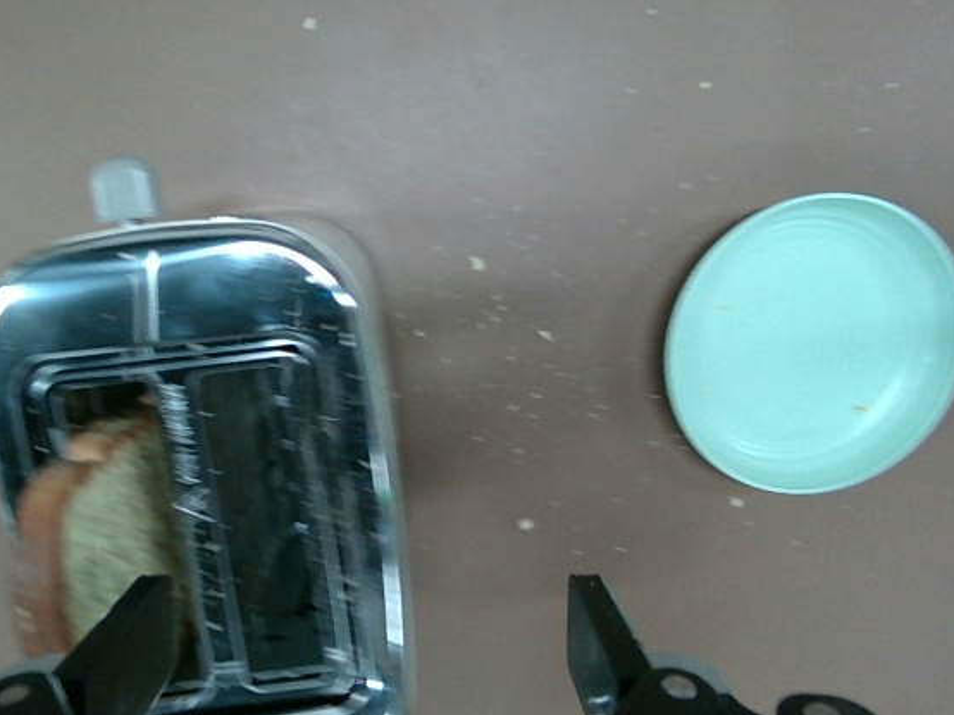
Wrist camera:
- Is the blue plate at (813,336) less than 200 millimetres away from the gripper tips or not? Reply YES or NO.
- NO
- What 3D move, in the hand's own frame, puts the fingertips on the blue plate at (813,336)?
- right 274 millimetres; up 38 millimetres; forward 281 millimetres
